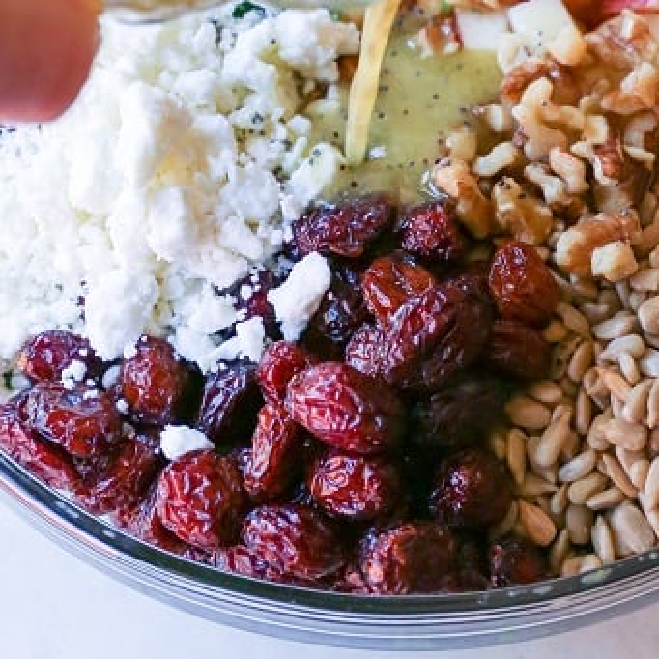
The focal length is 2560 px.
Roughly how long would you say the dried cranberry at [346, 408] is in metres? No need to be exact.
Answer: 0.02 meters
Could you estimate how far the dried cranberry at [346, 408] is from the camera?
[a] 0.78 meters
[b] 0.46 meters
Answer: b
